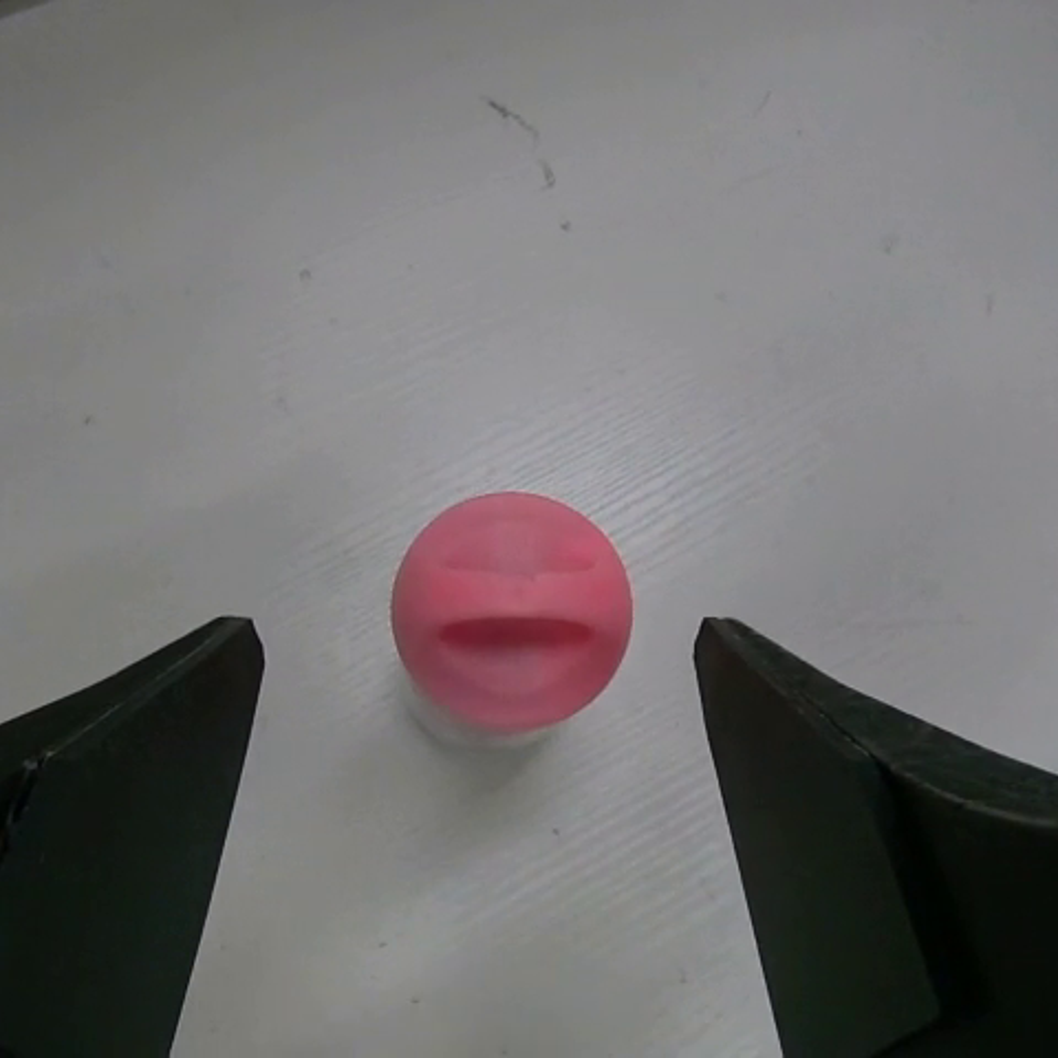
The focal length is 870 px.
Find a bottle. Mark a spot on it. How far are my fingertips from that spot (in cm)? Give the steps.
Where the fingertips would meet: at (474, 635), depth ≈ 14.9 cm
Bottle: at (512, 613), depth ≈ 13.8 cm
Ahead = object depth - fingertip depth = 13.8 - 14.9 = -1.1 cm
Right of the fingertips ≈ 0.6 cm
Down from the fingertips ≈ -0.5 cm
Distance = √(ahead² + right² + down²) = √((-1.1)² + 0.6² + (-0.5)²) = 1.3 cm
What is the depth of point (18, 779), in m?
0.080
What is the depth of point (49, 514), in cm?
26.8
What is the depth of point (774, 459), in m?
0.285
